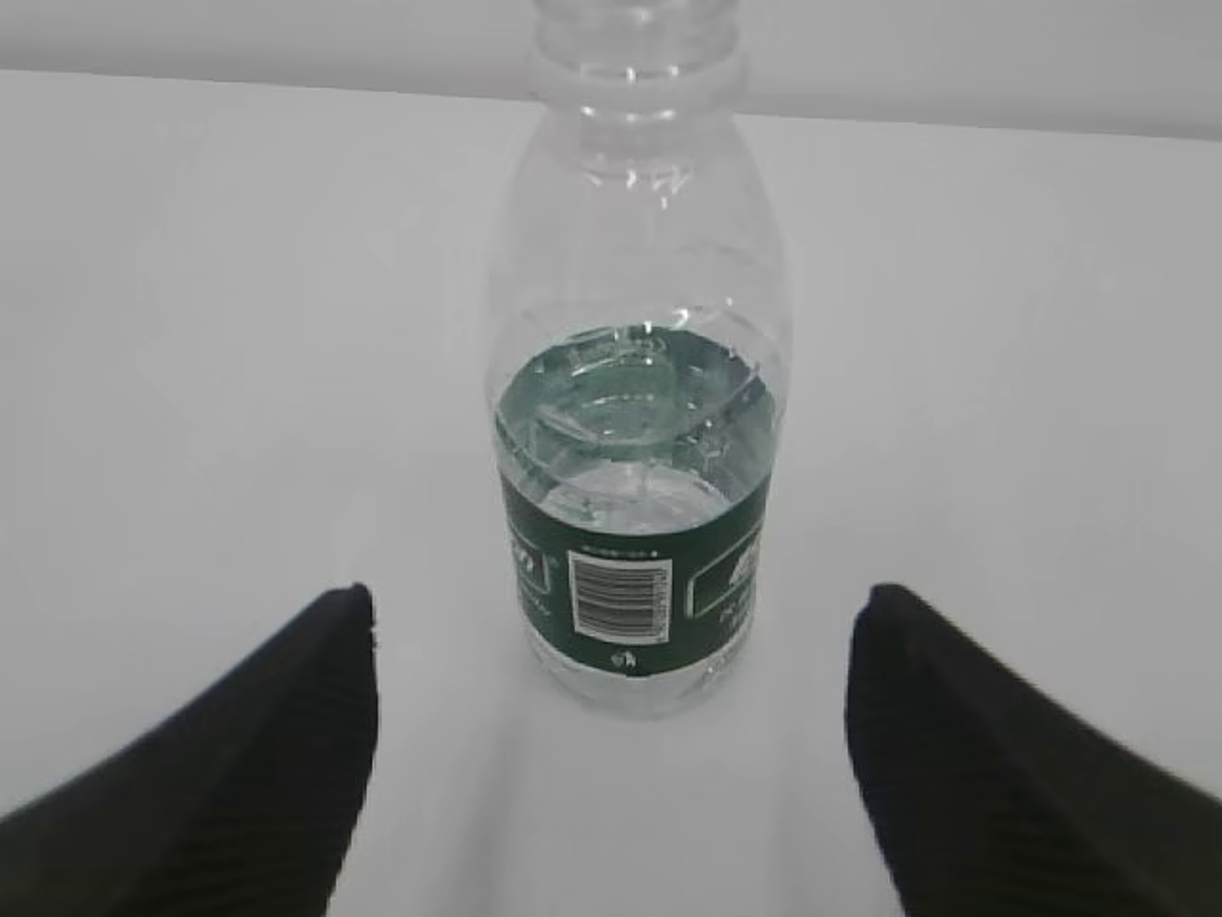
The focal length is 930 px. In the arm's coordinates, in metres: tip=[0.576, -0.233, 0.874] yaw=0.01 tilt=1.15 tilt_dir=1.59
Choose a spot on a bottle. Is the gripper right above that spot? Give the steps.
Bottle: at (634, 469)
Going straight down, the gripper lands at: (611, 892)
Gap right in the image: about 0.005 m
Gap up in the image: about 0.046 m
Image right, in the arm's axes = (cos(yaw), sin(yaw)) = (cos(0.01), sin(0.01)) = (1.000, 0.010)
Image up, in the arm's axes = (-sin(yaw), cos(yaw)) = (-0.010, 1.000)
Move = gap right * image right + gap up * image up = 0.005 * (1.000, 0.010) + 0.046 * (-0.010, 1.000) = (0.005, 0.046) m
Goal = tip + move = (0.576, -0.233) + (0.005, 0.046) = (0.581, -0.187) m
Length of the move = sqrt(0.005^2 + 0.046^2) = 0.046 m
Lined up (within 0.02 m)? 0.046 >= 0.02, so no
